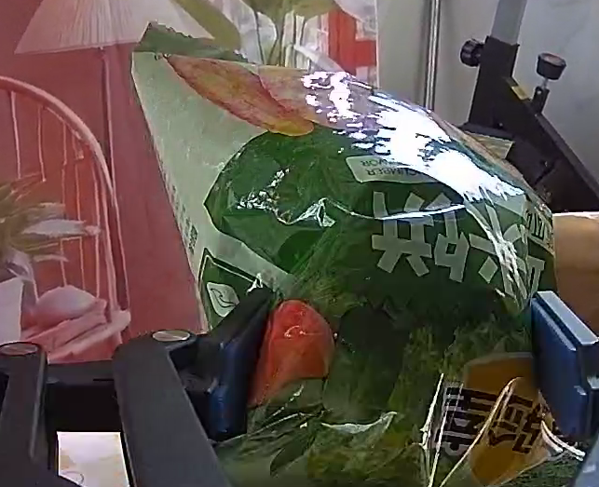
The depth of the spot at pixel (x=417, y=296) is 4.9 inches.
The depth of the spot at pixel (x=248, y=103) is 6.1 inches.
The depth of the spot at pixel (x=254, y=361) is 4.8 inches.
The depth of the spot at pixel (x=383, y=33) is 60.7 inches.
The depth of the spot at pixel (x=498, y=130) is 50.4 inches.
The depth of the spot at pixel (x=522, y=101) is 47.6 inches.
